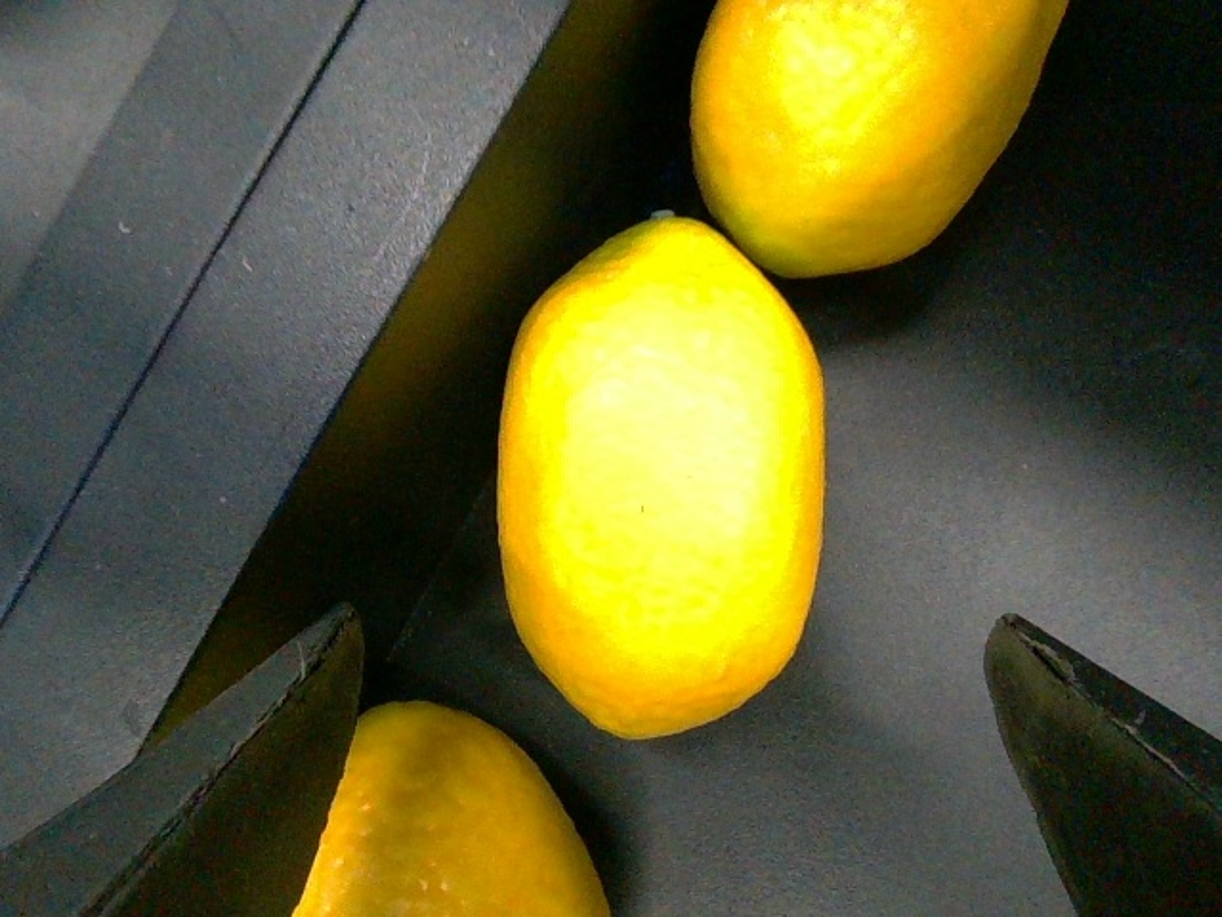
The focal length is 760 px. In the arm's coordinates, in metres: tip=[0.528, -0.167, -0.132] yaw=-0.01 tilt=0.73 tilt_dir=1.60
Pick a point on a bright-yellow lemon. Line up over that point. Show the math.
Bright-yellow lemon: at (659, 480)
Spot straight below the gripper: (671, 638)
Gap right in the image ≈ -0.001 m
Gap up in the image ≈ 0.020 m
Image right, in the arm's axes = (cos(yaw), sin(yaw)) = (cos(-0.01), sin(-0.01)) = (1.000, -0.010)
Image up, in the arm's axes = (-sin(yaw), cos(yaw)) = (0.010, 1.000)
Move = gap right * image right + gap up * image up = -0.001 * (1.000, -0.010) + 0.020 * (0.010, 1.000) = (-0.001, 0.020) m
New position = tip + move = (0.528, -0.167) + (-0.001, 0.020) = (0.527, -0.147) m
Length of the move = sqrt((-0.001)^2 + 0.020^2) = 0.02002 m
Already lined up (within 0.02 m)? 0.02002 >= 0.02, so no
